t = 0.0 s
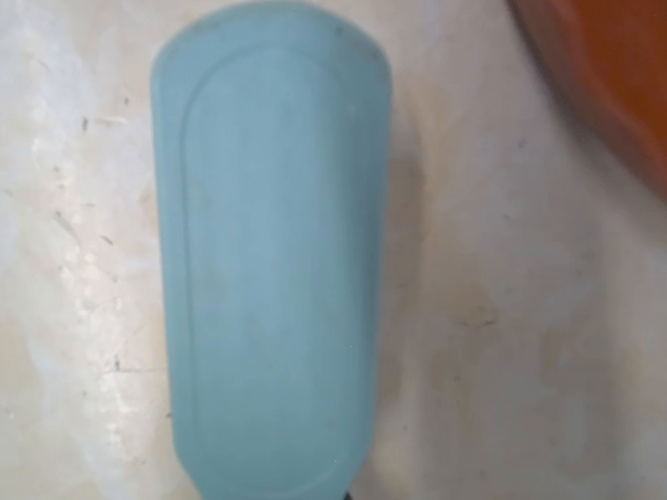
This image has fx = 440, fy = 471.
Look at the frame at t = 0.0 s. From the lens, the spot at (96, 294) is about 9.3 centimeters away.
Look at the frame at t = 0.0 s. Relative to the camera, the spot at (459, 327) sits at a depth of 10.8 centimeters.
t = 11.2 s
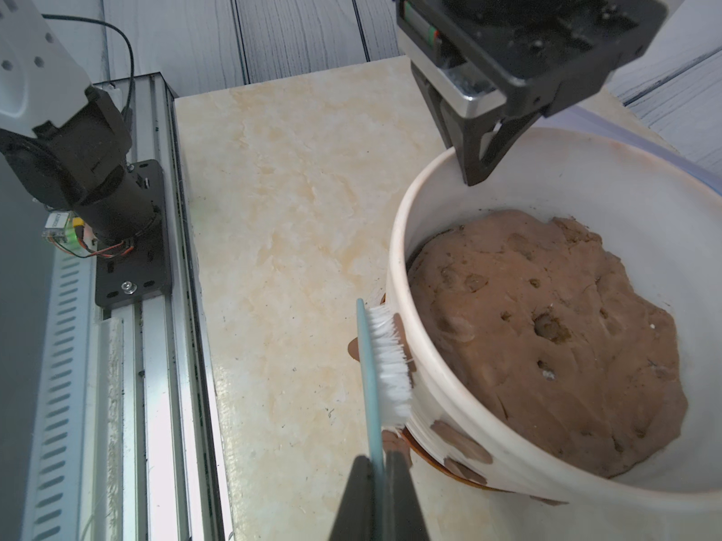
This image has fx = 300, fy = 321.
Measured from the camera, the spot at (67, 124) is 25.9 centimeters away.
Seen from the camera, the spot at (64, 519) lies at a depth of 24.2 centimeters.
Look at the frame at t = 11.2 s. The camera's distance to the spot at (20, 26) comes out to 21.8 centimeters.
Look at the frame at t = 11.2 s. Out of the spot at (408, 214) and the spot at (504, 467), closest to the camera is the spot at (504, 467).
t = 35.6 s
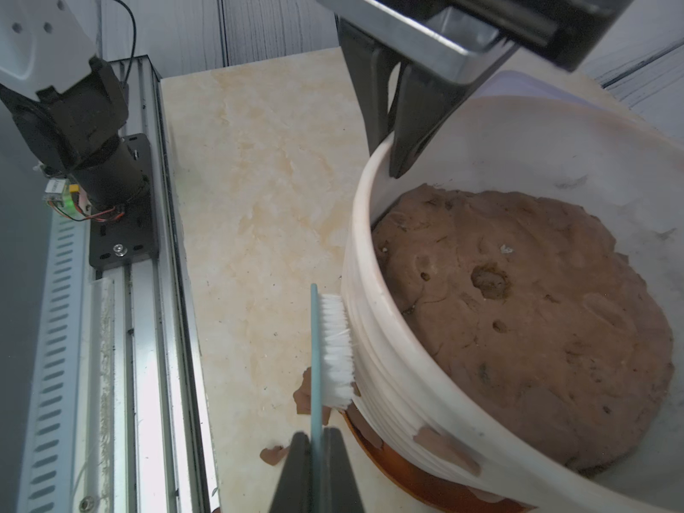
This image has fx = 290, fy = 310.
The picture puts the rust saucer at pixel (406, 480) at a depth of 21.6 centimeters.
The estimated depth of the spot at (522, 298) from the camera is 18.0 centimeters.
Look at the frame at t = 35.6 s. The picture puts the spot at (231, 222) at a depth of 33.8 centimeters.
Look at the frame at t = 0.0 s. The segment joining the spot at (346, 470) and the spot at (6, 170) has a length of 9.0 centimeters.
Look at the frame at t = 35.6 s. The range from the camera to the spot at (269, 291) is 29.8 centimeters.
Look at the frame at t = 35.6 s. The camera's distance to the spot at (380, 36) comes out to 10.4 centimeters.
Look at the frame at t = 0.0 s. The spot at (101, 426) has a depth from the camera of 9.7 centimeters.
